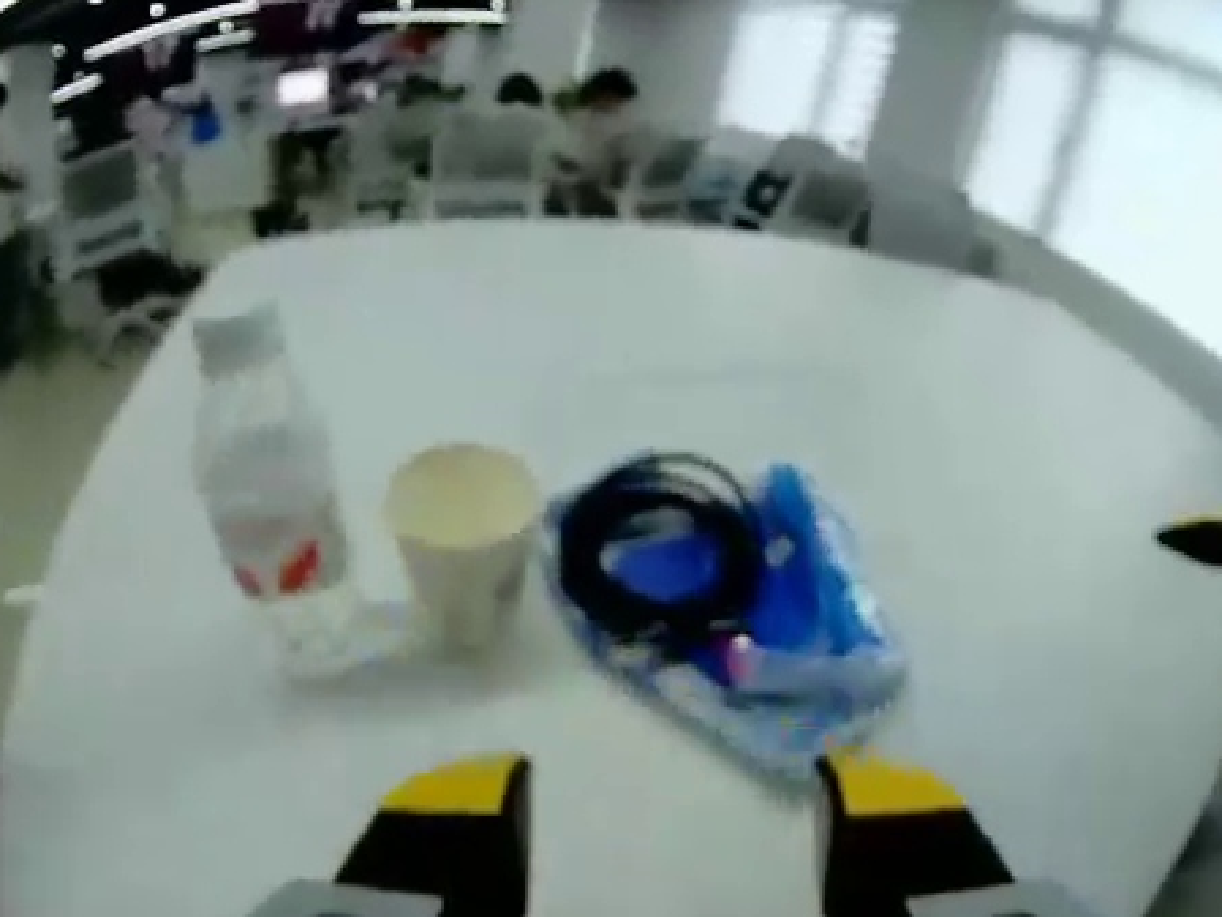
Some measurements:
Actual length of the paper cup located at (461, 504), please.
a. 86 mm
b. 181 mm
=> a.
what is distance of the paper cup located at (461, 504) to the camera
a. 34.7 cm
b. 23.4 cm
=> b.
